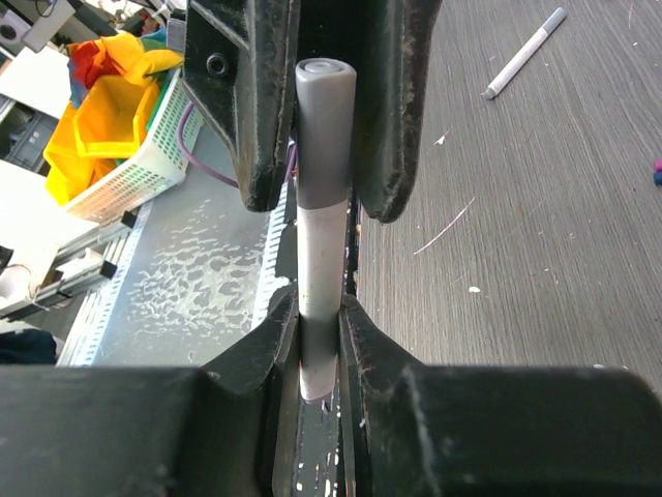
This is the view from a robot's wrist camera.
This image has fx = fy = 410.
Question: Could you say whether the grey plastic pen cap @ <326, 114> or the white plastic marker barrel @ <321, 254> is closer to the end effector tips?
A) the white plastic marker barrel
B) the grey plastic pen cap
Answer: A

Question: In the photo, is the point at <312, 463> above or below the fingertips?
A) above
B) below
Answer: B

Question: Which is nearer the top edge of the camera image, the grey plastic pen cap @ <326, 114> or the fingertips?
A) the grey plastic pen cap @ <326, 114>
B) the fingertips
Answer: A

